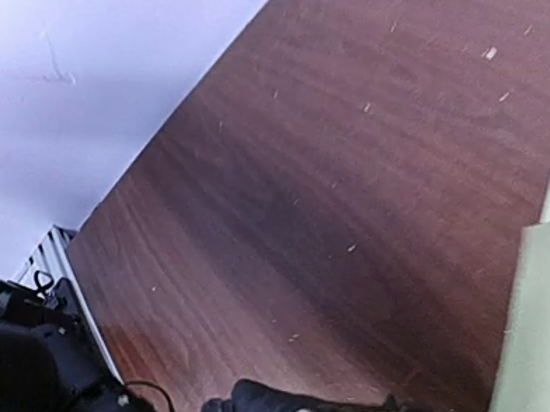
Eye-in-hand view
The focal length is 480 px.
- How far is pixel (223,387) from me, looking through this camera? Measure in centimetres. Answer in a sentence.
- The camera sees pixel (223,387) at a depth of 44.0 cm.
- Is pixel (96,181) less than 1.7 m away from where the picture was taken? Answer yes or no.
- yes
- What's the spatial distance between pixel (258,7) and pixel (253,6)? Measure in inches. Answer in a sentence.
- The actual distance between pixel (258,7) and pixel (253,6) is close to 1.1 in.
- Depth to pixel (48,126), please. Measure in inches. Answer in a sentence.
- Looking through the camera, pixel (48,126) is about 24.5 in away.
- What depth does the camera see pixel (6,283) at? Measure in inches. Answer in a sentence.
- Pixel (6,283) is at a depth of 9.7 in.
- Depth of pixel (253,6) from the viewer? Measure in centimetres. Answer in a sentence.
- Pixel (253,6) has a depth from the camera of 70.1 cm.
